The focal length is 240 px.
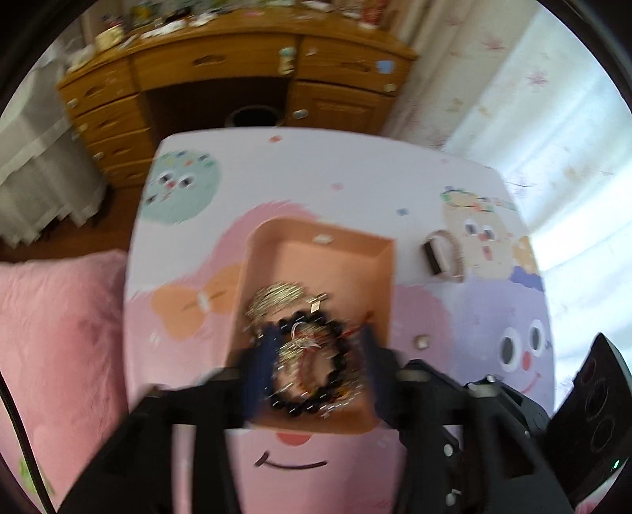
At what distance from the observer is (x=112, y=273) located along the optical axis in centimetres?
36.8

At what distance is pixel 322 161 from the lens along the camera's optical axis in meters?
0.303

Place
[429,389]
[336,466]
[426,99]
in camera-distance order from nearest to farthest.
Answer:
[429,389]
[336,466]
[426,99]

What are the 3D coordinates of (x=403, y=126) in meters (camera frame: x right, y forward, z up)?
(0.284, 0.642, 0.450)

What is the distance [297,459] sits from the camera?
180 millimetres

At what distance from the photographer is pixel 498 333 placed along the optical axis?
26.4 centimetres

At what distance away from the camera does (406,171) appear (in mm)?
328

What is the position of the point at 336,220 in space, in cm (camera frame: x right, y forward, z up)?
(2.5, 27.3, 5.5)

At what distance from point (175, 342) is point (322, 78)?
29.09 inches

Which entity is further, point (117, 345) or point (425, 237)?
point (117, 345)

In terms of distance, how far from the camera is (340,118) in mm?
714

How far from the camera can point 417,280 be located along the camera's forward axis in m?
0.266

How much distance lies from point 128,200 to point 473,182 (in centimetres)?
129.0

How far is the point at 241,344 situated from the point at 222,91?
36.82 inches

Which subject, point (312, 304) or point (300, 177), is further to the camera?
point (300, 177)

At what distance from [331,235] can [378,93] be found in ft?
2.213

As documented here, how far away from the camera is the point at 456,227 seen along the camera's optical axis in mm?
309

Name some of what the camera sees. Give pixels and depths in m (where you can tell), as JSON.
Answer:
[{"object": "dark clasp", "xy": [432, 257], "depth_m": 0.263}, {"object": "pink cushion", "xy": [59, 336]}, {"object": "open pink box", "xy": [348, 253], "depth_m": 0.253}, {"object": "cartoon-print table", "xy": [356, 170], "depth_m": 0.307}, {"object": "wooden dresser", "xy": [237, 67], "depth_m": 0.484}, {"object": "black bead bracelet", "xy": [340, 364]}]
